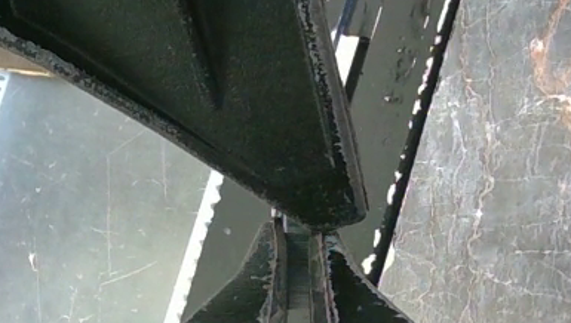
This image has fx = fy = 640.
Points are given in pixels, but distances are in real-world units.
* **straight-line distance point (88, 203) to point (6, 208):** 13.0 cm.
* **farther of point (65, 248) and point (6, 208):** Point (6, 208).
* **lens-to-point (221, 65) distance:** 11.9 cm.
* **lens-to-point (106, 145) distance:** 46.3 cm.
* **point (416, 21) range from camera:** 30.3 cm.
